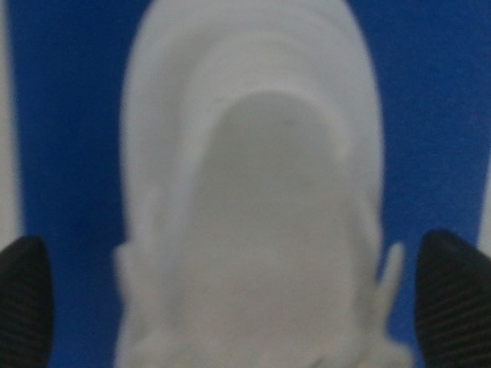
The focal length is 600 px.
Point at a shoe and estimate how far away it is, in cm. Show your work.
Position in the image: (252, 158)
Opposite edges: (122, 158), (382, 158)
Size in pixels = 382 - 122 = 260 px
Physical size: about 6.0 cm
Distance from the camera = focal length * physical size / size in pixels = 600 * 6.0 / 260 = 13.8 cm
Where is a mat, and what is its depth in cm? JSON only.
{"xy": [69, 52], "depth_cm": 13.2}
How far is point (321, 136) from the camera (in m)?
0.132
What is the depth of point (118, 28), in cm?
13.1
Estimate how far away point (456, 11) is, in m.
0.128
